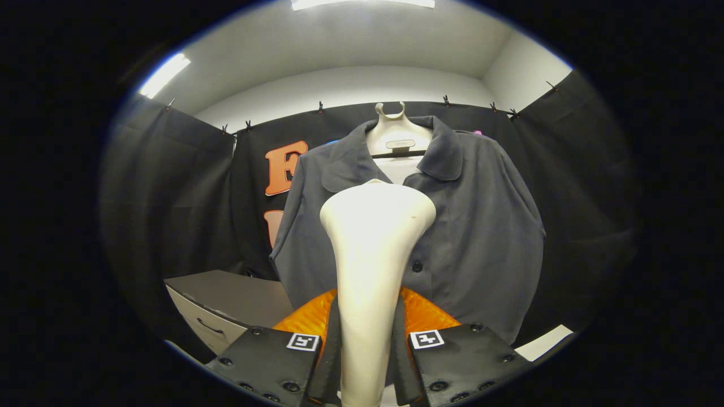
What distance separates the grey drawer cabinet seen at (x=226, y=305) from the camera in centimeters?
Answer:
30.5
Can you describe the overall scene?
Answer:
A dark grey collared shirt hangs in a space lined with black curtains, with a smooth cream-coloured object held upright in front of it by the gripper. Large orange letter shapes are on the curtain behind, and a cabinet with a handle stands at the lower left.
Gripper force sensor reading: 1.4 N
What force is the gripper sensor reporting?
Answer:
The gripper force sensor reports 1.4 N.
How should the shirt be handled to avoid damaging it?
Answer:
Hold the fabric gently and avoid tugging on the collar or buttons.
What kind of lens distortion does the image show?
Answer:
Strong fisheye curvature with dark edges.
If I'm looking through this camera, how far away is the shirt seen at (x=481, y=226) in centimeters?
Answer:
23.5
